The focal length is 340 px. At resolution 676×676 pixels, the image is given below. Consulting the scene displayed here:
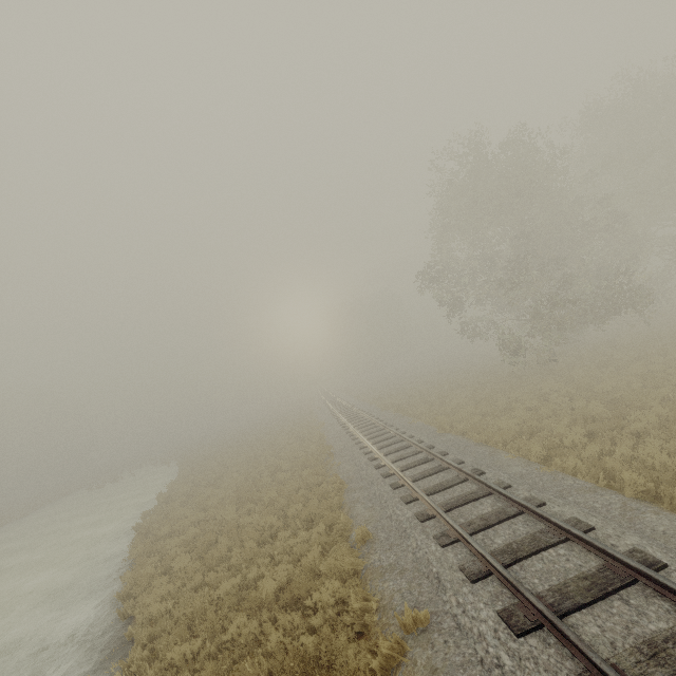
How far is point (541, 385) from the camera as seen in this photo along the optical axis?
18.5 m

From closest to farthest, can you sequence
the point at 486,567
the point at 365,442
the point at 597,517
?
1. the point at 486,567
2. the point at 597,517
3. the point at 365,442

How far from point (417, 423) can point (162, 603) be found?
1371 centimetres

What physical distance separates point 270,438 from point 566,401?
24.0 meters

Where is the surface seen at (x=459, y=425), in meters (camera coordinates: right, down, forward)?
(5.85, 4.18, 16.22)

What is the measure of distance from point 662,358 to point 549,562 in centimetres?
1636

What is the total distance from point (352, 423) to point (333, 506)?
12787 mm

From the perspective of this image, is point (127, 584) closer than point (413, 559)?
No

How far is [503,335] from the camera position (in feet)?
74.9

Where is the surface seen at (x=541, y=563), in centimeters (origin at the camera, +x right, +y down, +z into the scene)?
(343, 381, 571)

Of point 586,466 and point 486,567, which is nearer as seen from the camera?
point 486,567

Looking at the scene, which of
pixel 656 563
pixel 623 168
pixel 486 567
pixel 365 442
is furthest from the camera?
pixel 623 168

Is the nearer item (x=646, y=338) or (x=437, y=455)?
(x=437, y=455)

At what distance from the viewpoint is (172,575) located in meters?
10.6

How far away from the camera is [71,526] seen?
25.7 metres

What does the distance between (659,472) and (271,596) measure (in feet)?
29.9

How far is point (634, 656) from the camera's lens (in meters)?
3.84

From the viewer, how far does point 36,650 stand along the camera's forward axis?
383 inches
